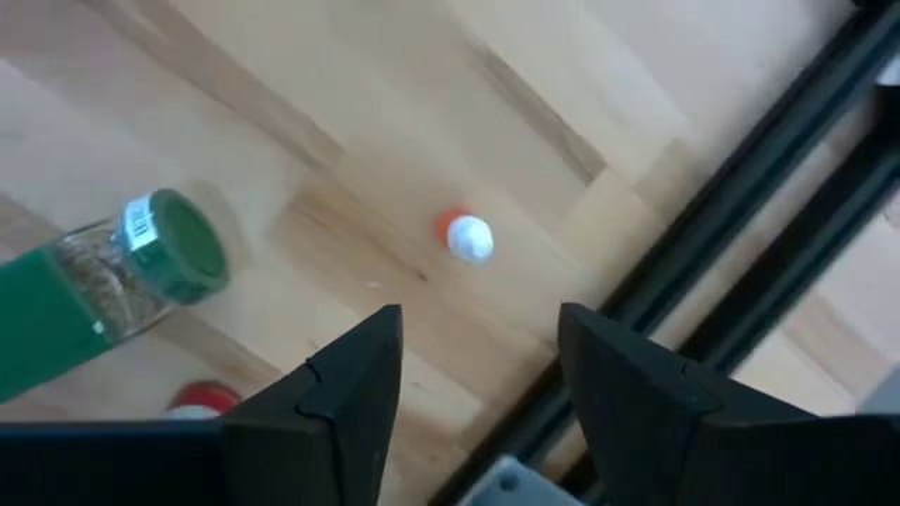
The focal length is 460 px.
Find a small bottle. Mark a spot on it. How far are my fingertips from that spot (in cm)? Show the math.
Where the fingertips would meet: at (490, 328), depth ≈ 10.9 cm
Small bottle: at (94, 286), depth ≈ 15.3 cm
Forward = object depth − fingertip depth = 15.3 − 10.9 = 4.4 cm
Right of the fingertips ≈ -13.0 cm
Down from the fingertips ≈ -0.6 cm
Total distance = √(forward² + right² + down²) = √(4.4² + (-13.0)² + (-0.6)²) = 13.7 cm
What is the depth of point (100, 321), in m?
0.155
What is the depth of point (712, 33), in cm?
20.9
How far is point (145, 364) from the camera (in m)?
0.203
